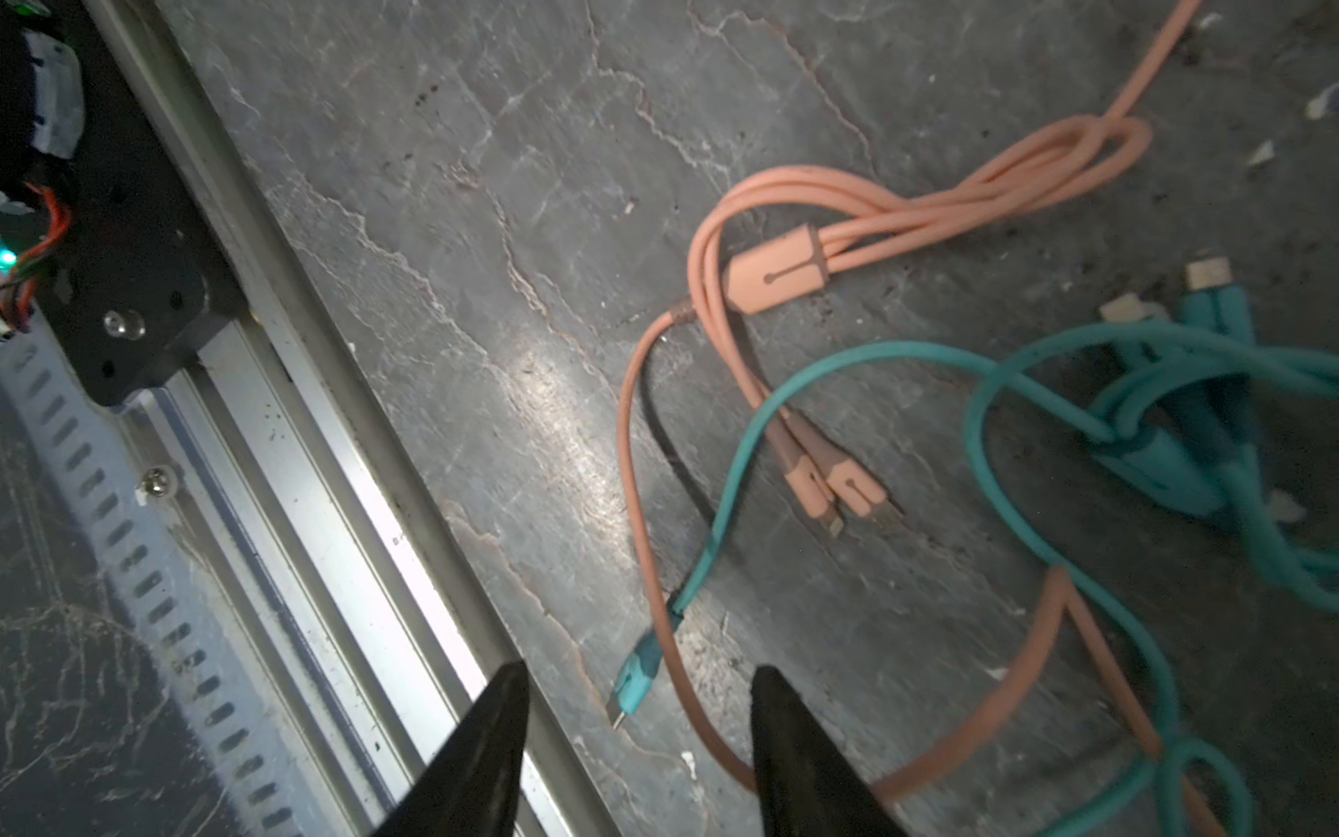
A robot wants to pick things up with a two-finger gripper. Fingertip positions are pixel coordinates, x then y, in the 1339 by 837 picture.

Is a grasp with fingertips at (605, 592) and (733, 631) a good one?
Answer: Yes

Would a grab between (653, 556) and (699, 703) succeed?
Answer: No

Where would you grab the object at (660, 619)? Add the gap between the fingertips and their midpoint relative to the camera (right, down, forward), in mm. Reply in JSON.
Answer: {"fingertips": [[591, 640], [766, 612]], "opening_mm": 53, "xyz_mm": [9, 57, 137]}

